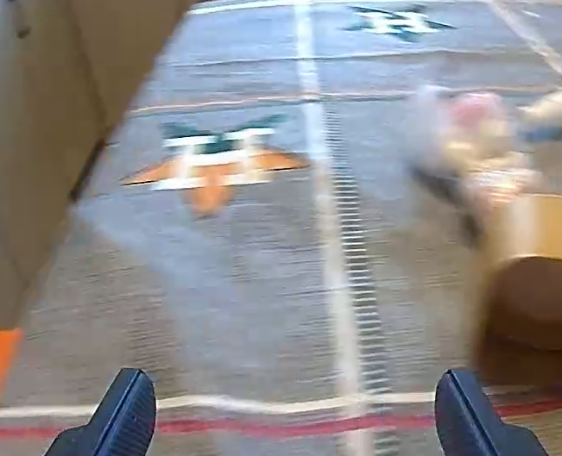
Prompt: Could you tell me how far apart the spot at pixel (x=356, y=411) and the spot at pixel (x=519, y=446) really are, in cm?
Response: roughly 9.5cm

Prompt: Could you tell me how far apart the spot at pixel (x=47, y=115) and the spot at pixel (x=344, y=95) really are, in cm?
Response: roughly 126.3cm

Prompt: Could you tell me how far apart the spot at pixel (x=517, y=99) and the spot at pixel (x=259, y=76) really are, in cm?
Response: roughly 19.2cm

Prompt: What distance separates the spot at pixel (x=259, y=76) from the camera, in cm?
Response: It's 39.4cm away.

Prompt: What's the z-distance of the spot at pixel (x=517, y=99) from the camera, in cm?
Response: 33.9cm or so.

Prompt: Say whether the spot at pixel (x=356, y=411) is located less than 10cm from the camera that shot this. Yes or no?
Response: no

